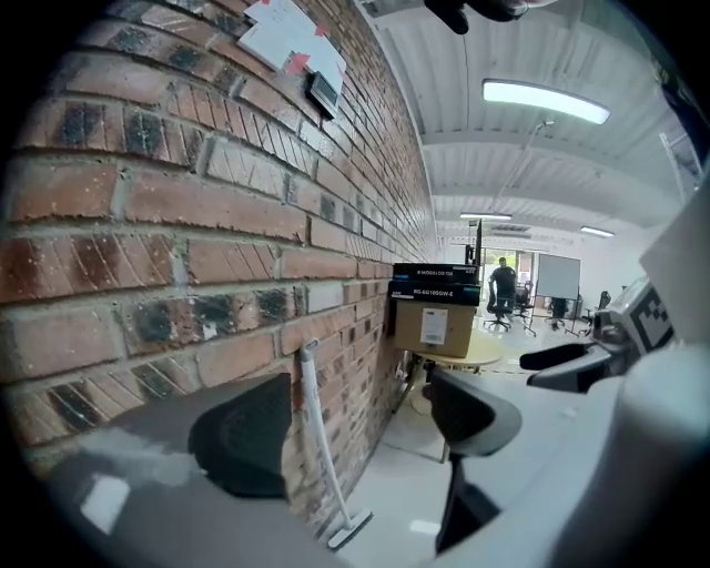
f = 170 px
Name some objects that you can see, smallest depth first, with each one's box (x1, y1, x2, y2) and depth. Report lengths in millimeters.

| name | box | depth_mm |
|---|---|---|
| brown cardboard box | [395, 301, 476, 357] | 630 |
| black box | [388, 280, 480, 306] | 636 |
| white paper sheet | [420, 308, 448, 345] | 646 |
| black box | [393, 263, 477, 285] | 729 |

